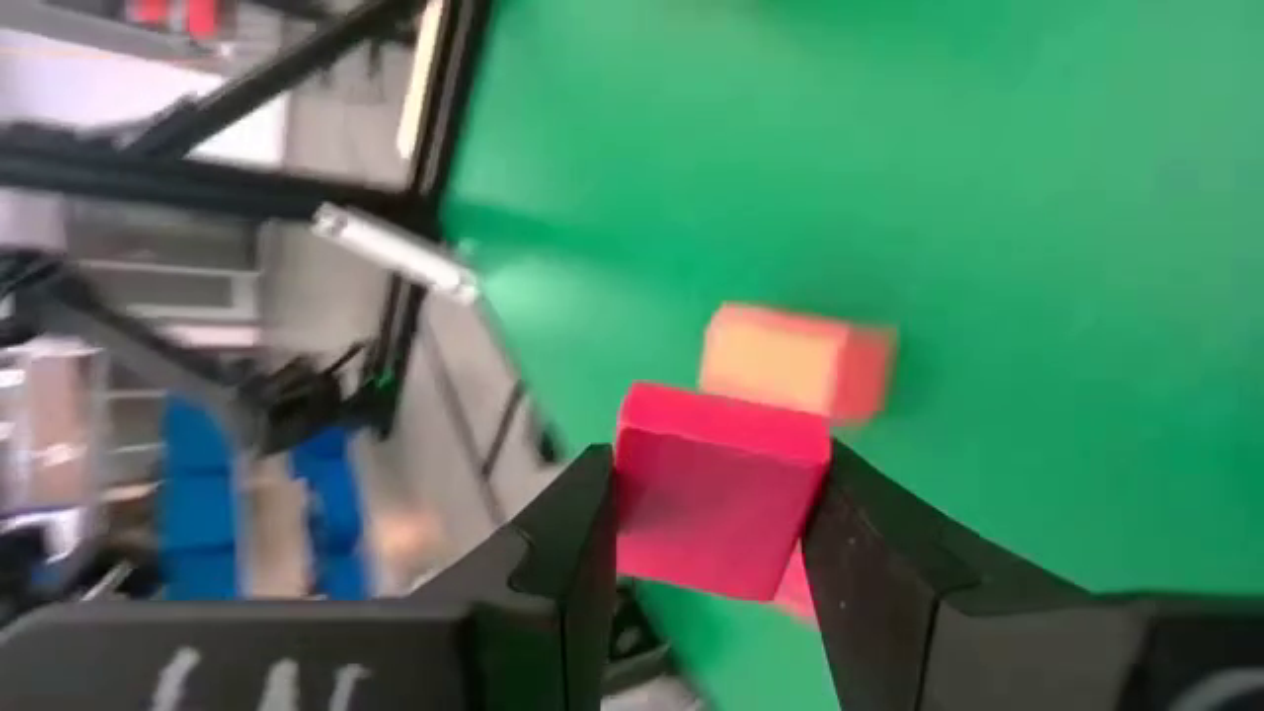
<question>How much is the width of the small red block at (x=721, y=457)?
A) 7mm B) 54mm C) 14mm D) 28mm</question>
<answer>D) 28mm</answer>
